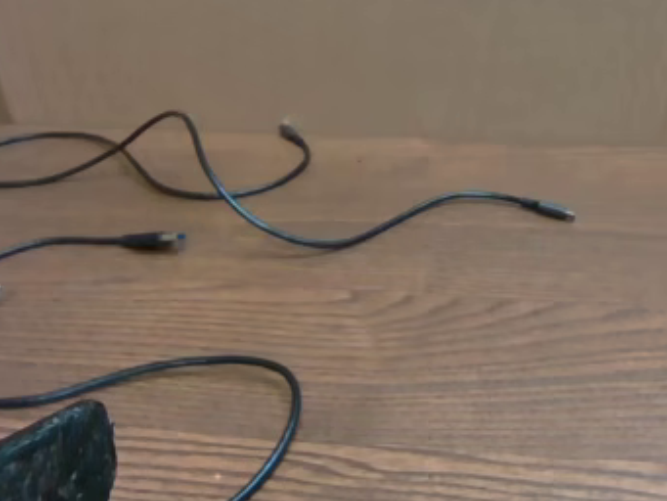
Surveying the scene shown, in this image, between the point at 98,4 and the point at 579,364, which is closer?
the point at 579,364

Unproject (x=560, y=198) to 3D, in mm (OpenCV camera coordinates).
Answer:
(187, -42, 501)

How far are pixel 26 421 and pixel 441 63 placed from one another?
0.432m

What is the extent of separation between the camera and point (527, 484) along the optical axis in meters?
0.283

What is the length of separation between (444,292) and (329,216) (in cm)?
13.5

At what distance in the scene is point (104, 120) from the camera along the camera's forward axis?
0.709 m

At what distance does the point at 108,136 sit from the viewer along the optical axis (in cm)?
68.6

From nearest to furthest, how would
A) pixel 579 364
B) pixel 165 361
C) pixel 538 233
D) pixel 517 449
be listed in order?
pixel 517 449 → pixel 579 364 → pixel 165 361 → pixel 538 233

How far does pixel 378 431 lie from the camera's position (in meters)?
0.320

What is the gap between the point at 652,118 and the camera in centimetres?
55.8

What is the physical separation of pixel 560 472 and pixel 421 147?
1.242ft

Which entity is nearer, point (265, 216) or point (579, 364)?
point (579, 364)

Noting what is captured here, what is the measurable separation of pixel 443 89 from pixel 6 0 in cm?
44.0

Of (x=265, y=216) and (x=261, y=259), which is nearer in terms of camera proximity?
(x=261, y=259)

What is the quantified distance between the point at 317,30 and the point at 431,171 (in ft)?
0.571

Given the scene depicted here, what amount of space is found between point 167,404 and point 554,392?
0.667 ft

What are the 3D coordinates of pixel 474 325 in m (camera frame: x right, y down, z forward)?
(0.086, 0.046, 0.379)

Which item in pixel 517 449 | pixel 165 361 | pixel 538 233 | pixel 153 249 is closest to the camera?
pixel 517 449

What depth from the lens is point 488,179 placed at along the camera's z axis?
538 mm

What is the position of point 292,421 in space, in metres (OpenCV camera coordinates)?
(-0.019, 0.085, 0.327)

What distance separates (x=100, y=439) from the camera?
0.330ft

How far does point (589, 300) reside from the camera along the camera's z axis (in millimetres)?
387

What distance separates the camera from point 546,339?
360 mm
